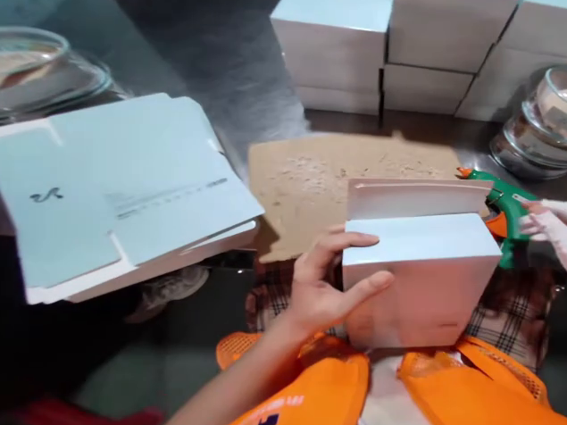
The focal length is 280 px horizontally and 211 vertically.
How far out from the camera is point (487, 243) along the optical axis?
21.1 centimetres

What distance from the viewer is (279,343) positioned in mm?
307

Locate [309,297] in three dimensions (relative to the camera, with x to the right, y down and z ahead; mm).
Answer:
(23, 97, 270)

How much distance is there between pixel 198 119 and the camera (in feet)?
1.582

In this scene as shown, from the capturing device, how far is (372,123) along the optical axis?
0.503 meters

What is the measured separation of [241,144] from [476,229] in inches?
18.56

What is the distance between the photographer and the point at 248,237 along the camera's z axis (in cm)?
44.9

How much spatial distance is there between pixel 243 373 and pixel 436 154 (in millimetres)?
433

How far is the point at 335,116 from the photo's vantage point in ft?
1.704

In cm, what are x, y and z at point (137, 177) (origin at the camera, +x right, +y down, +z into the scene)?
(-16.1, -6.0, 44.7)

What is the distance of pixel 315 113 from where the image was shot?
1.768 ft

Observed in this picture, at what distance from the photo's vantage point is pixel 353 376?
0.289m

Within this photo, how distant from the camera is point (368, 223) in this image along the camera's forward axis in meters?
0.265

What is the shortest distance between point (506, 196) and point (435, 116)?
27.6cm

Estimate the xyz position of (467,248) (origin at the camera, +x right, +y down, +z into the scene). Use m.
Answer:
(0.150, 0.045, 0.214)
